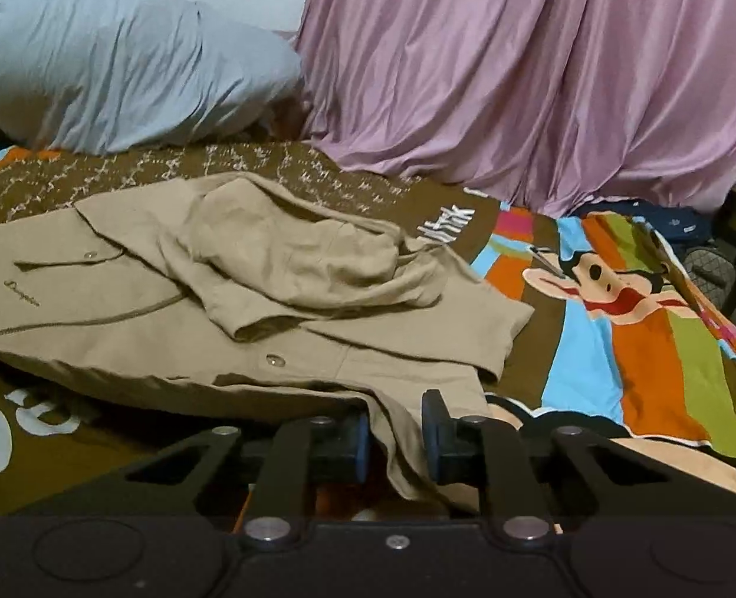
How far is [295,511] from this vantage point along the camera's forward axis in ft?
0.20

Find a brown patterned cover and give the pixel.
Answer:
[27, 430]

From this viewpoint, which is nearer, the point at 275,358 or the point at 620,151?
the point at 275,358

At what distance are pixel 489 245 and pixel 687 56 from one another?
1061mm

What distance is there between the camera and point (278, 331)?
359 millimetres

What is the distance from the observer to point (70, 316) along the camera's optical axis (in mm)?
285

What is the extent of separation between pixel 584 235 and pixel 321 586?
107.4cm

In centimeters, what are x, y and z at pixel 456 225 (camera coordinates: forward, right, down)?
(81.5, 16.6, -13.9)

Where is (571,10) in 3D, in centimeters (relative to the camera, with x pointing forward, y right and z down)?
(101.7, 59.8, -87.4)

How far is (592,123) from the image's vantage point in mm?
1192

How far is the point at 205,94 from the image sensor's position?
3.025 ft

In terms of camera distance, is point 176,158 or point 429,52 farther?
point 429,52

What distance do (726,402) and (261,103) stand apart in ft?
3.85

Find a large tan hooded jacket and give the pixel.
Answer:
[252, 295]

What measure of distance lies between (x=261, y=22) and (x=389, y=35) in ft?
1.97

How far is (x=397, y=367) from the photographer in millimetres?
337

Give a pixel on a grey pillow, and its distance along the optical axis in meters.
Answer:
(97, 71), 0.717 meters

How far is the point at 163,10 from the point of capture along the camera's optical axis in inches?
32.78

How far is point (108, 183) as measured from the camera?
63.9 centimetres

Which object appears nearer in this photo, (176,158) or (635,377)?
(635,377)

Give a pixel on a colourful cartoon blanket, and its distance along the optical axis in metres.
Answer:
(657, 336), 0.469 metres

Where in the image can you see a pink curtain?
(558,42)
